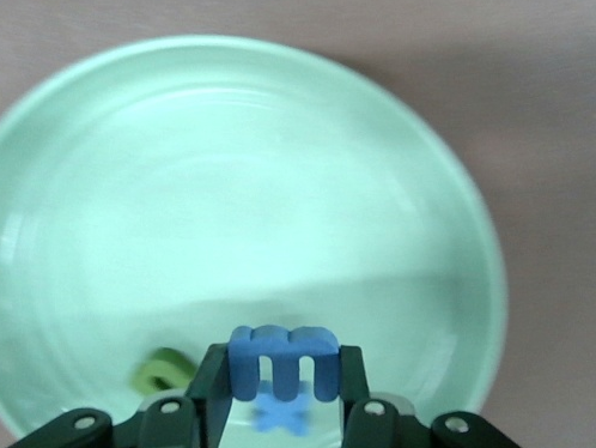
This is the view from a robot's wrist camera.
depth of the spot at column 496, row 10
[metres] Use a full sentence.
The spot at column 496, row 10 lies at roughly 0.155 m from the camera.
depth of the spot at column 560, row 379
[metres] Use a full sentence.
The spot at column 560, row 379 lies at roughly 0.199 m from the camera.
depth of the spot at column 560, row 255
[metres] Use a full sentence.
The spot at column 560, row 255 lies at roughly 0.181 m from the camera.
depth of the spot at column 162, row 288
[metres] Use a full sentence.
The spot at column 162, row 288 lies at roughly 0.191 m from the camera.
